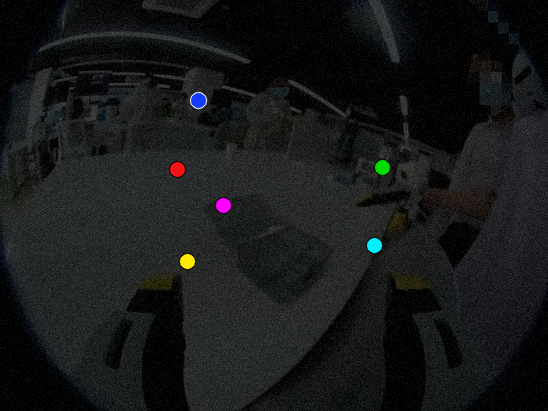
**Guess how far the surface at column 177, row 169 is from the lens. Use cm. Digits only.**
71.3

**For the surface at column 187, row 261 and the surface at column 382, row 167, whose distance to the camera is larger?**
surface at column 382, row 167

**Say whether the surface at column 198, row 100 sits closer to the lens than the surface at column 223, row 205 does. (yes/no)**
no

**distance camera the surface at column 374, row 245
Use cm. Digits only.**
50.3

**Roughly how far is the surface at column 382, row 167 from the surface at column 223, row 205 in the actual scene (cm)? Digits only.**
134.2

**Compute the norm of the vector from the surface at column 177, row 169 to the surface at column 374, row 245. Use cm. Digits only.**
82.8

